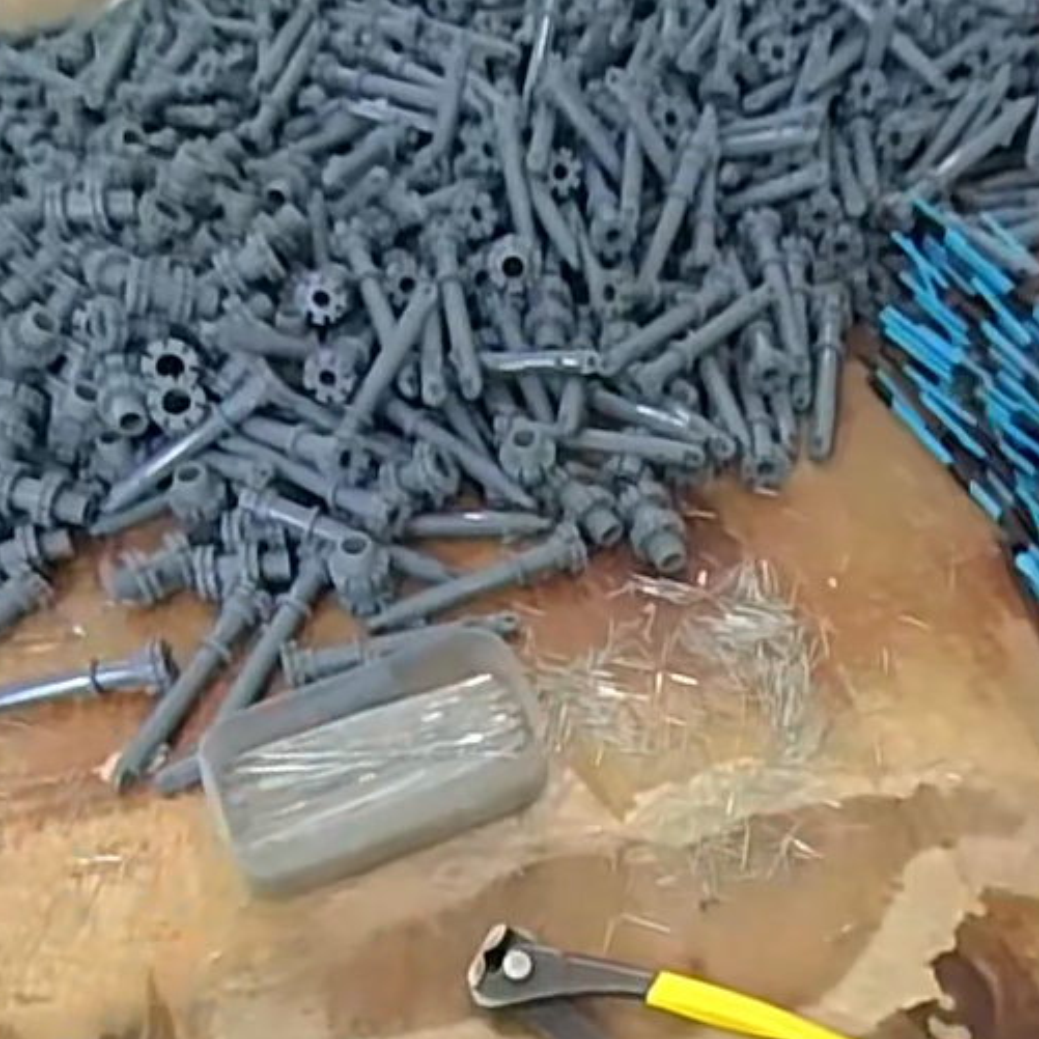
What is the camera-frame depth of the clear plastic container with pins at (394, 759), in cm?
45.7
